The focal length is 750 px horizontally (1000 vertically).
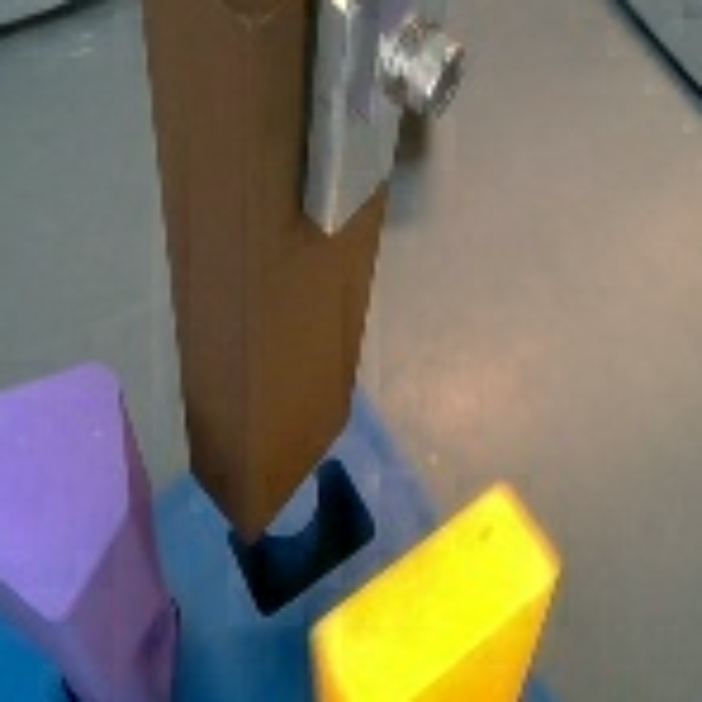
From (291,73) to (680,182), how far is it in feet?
1.242

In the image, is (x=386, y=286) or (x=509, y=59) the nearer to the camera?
(x=386, y=286)

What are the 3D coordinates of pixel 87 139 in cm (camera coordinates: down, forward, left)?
(-10.6, 47.7, 17.7)

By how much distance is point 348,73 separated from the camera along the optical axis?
0.409ft

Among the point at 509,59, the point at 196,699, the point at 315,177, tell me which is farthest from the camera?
the point at 509,59

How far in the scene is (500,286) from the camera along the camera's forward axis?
0.411m

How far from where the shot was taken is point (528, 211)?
1.436 ft

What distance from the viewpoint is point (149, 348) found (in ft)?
1.293

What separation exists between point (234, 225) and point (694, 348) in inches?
12.34

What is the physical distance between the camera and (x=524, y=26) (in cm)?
52.2

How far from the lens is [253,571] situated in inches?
12.20

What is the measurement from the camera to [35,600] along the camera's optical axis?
168 mm

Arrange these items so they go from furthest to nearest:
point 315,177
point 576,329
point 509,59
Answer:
point 509,59 > point 576,329 > point 315,177

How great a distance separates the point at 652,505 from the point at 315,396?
0.205 m

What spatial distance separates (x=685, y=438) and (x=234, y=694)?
229 mm

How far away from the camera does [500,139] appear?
0.467 meters

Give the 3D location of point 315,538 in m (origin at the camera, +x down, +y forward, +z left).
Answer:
(0.056, 0.301, 0.015)

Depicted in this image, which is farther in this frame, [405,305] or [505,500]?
[405,305]

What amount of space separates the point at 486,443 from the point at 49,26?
409 millimetres

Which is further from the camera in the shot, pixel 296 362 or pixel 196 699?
pixel 196 699

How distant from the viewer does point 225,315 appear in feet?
0.539

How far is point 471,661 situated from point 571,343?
0.803 feet

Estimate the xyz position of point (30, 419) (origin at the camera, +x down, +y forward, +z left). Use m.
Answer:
(0.014, 0.191, 0.086)
